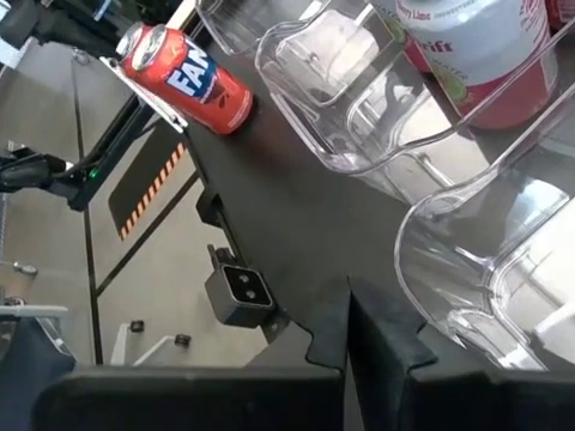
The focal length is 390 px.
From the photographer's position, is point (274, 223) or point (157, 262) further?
point (157, 262)

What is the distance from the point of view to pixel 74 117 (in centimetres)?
357.6

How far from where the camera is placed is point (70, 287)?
267.4cm

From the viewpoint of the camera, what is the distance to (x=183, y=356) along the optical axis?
1.668m

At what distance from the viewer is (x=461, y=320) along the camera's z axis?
23.9 centimetres

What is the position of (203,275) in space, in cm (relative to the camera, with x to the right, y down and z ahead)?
(-37.2, 26.9, 175.2)

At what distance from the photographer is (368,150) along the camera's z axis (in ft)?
1.090

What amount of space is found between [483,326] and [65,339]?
166.3 cm

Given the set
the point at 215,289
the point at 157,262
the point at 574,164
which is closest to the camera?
the point at 574,164

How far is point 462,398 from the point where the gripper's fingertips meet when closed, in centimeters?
6.7

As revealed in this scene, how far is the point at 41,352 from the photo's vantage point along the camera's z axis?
136.8 cm

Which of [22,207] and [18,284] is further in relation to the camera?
[22,207]

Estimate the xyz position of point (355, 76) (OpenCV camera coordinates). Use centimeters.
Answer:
(6.6, -13.4, 37.1)

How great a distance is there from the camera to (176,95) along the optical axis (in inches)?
16.10

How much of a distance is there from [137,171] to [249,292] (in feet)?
8.129

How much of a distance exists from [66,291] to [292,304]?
9.271 ft

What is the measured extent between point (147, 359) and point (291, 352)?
5.959 feet

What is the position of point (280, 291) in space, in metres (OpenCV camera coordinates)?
(-0.005, 0.067, 0.345)

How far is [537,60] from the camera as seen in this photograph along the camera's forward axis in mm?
208

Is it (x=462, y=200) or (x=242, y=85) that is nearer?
(x=462, y=200)

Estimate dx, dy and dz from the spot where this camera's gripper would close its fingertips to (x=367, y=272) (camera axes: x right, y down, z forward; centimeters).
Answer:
(4.4, 2.4, 18.7)

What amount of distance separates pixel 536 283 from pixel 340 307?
0.636 ft

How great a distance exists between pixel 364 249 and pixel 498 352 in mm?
117

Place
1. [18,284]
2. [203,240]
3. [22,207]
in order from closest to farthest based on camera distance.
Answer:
[203,240] < [18,284] < [22,207]

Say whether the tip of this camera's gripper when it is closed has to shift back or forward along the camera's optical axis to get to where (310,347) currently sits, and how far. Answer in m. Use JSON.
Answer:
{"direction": "back", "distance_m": 0.045}

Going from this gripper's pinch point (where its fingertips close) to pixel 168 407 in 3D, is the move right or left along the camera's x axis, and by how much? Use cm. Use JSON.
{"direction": "left", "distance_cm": 2.8}

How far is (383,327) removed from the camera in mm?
71
